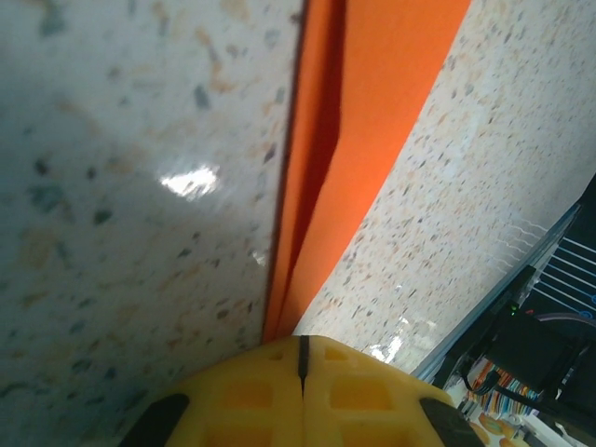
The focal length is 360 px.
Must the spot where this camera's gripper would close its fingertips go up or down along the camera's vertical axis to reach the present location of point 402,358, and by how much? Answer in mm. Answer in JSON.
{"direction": "down", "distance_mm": 40}

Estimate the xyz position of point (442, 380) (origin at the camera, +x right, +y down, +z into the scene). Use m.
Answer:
(0.131, 0.142, 0.325)

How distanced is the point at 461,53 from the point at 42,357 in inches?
3.93

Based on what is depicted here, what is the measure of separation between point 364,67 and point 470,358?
35.0 cm

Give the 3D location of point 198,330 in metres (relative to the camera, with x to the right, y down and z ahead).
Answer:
(-0.018, 0.020, 0.067)

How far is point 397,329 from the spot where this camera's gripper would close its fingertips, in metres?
0.082

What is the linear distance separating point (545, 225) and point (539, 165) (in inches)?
7.60

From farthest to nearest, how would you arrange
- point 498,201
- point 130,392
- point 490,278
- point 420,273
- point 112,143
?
point 490,278 → point 498,201 → point 420,273 → point 130,392 → point 112,143

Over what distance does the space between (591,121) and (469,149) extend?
21.7 centimetres

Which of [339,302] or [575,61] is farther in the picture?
[575,61]

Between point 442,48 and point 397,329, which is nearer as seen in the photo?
point 442,48

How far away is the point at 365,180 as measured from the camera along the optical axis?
8.0 centimetres

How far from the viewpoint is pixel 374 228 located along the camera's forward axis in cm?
9.7

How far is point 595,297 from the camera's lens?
0.582m

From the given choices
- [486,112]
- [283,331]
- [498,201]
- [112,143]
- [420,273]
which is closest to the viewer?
[112,143]

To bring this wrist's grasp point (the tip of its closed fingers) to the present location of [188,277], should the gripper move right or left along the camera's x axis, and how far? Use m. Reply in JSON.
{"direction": "left", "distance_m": 0.019}

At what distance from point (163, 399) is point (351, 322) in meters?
0.069

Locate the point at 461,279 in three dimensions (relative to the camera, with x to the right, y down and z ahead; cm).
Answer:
(9.3, 3.2, 20.5)

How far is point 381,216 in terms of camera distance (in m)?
0.096

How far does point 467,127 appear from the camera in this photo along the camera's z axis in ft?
0.354

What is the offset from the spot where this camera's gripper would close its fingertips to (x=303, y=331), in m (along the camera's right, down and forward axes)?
(0.000, -0.006, 0.003)

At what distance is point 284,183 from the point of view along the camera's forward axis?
0.064 m

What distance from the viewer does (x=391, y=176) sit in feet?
0.295

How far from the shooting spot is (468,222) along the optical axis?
159mm

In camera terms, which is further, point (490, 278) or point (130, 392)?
point (490, 278)

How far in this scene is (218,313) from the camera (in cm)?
6.8
